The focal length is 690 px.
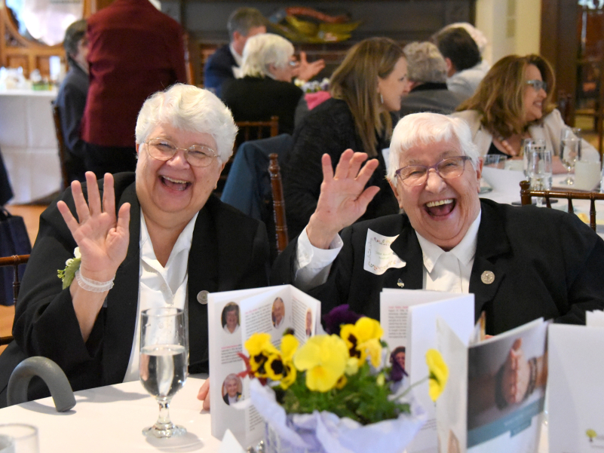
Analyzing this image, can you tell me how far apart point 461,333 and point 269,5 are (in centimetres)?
751

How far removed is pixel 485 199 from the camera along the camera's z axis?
1.78m

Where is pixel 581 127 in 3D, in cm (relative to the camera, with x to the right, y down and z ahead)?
(276, -99, 677)

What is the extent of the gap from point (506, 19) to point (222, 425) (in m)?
6.82

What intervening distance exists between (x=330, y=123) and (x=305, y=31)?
16.7ft

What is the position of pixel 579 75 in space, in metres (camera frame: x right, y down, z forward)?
(2.69, -1.46, 6.63)

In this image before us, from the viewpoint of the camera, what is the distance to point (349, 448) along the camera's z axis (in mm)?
804

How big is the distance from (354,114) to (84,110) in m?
2.26

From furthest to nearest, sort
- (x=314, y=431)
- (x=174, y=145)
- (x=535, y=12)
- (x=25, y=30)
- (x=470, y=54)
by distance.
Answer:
(x=25, y=30), (x=535, y=12), (x=470, y=54), (x=174, y=145), (x=314, y=431)

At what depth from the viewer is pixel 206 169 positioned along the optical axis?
5.89 ft

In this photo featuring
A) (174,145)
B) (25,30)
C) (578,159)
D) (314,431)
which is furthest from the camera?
(25,30)

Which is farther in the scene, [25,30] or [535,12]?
[25,30]

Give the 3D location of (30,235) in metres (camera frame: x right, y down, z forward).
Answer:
(-2.25, 0.08, 5.69)

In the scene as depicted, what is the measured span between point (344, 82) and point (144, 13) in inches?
55.3

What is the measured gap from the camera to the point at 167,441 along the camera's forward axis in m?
1.14

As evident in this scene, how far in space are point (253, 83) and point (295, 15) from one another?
3733 mm

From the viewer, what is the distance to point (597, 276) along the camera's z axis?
1584mm

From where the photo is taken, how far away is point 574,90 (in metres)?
6.65

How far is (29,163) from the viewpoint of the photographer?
272 inches

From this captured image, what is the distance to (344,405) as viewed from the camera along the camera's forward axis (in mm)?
802

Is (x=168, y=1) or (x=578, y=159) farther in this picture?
(x=168, y=1)

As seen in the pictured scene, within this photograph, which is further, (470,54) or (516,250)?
(470,54)

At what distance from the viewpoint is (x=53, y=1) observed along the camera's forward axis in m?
8.51
